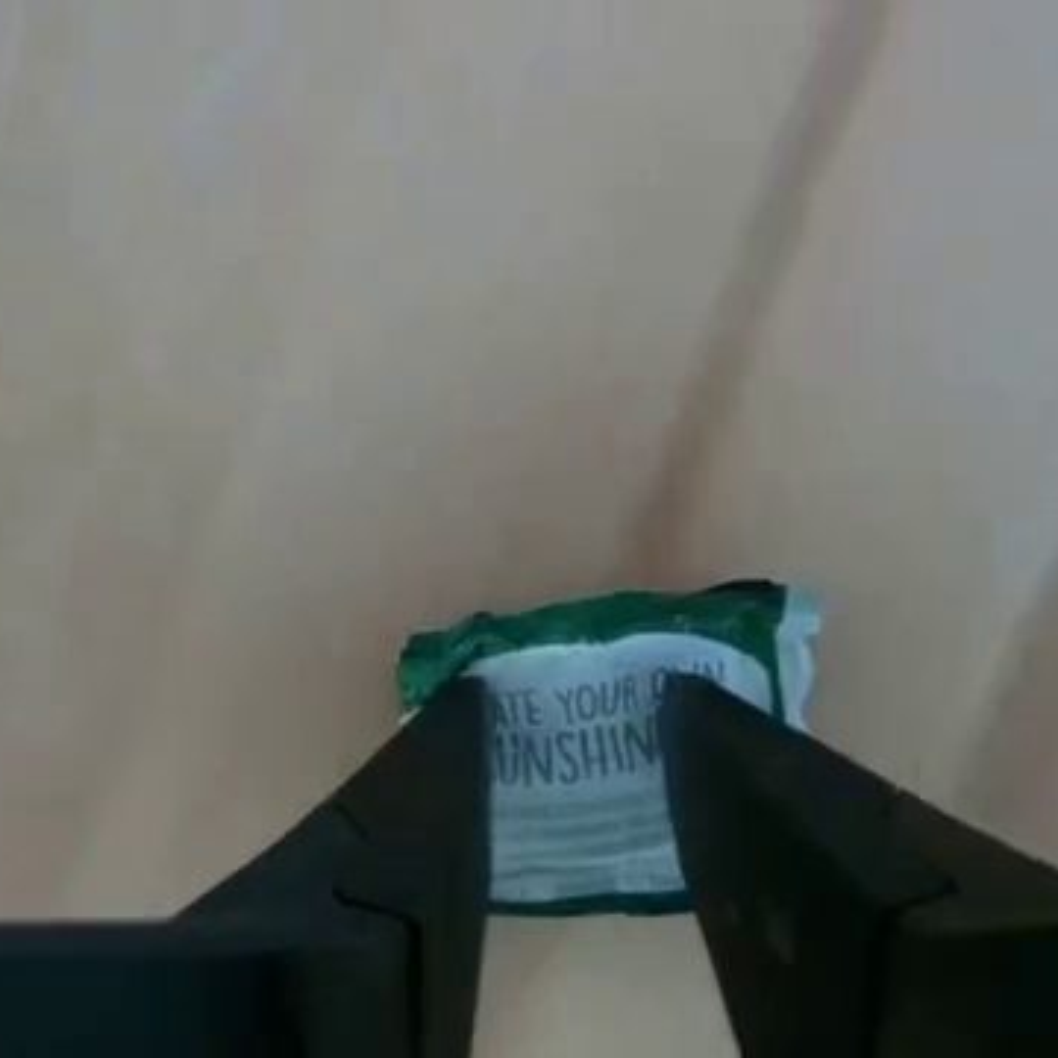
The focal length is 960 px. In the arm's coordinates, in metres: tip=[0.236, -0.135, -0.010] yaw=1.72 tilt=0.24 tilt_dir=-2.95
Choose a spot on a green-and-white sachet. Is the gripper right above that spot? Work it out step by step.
Green-and-white sachet: pixel (606, 747)
Spot straight below the gripper: (569, 704)
Offset right in the picture: about 0.003 m
Offset up in the picture: about -0.005 m
Picture right, in the arm's axes = (cos(yaw), sin(yaw)) = (cos(1.72), sin(1.72)) = (-0.149, 0.989)
Picture up, in the arm's axes = (-sin(yaw), cos(yaw)) = (-0.989, -0.149)
Move = offset right * picture right + offset up * picture up = 0.003 * (-0.149, 0.989) + (-0.005) * (-0.989, -0.149) = (0.004, 0.004) m
Target = tip + move = (0.236, -0.135) + (0.004, 0.004) = (0.240, -0.131) m
Length of the move = sqrt(0.004^2 + 0.004^2) = 0.006 m
Lined up (within 0.02 m)? 0.006 < 0.02, so yes
